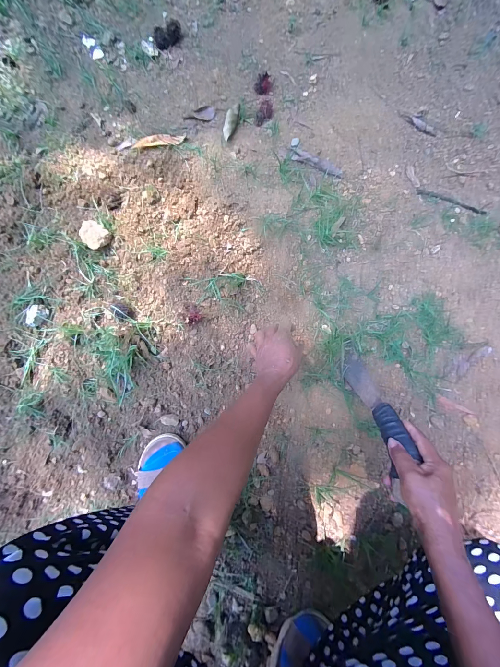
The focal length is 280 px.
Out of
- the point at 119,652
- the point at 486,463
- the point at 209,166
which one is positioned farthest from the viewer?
the point at 209,166

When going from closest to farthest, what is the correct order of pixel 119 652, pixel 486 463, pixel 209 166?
pixel 119 652 < pixel 486 463 < pixel 209 166

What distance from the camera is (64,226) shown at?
62.3 centimetres

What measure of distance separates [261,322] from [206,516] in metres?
0.427

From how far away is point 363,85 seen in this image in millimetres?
718

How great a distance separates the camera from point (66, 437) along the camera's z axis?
0.563 m

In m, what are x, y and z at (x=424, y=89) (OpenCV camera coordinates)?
(0.450, -0.629, 0.715)

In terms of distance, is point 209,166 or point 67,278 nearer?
point 67,278

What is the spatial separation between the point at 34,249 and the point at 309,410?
0.685 metres

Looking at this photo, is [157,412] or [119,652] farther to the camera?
[157,412]

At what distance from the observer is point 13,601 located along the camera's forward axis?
0.562 ft

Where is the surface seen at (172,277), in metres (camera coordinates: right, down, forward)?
(-0.167, -0.121, 0.595)

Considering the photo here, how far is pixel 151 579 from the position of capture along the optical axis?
17.8 cm

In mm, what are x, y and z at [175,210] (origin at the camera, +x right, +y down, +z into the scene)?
(-175, -289, 651)

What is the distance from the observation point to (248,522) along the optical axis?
0.558 m

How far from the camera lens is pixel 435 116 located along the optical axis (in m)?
0.701

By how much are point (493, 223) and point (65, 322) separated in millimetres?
979

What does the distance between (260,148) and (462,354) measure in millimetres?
637

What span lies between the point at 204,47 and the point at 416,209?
2.320ft

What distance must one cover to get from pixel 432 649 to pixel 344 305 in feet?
1.634

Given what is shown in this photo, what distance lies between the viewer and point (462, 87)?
2.362 ft

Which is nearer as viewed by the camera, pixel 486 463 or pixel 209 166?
pixel 486 463

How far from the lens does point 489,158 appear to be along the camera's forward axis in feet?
2.253
